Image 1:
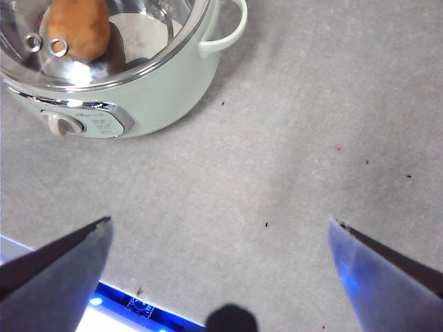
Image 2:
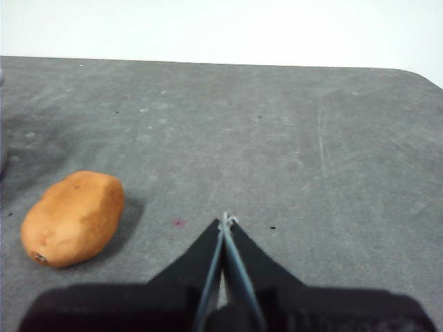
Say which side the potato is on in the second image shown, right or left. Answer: Left
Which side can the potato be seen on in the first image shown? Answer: Left
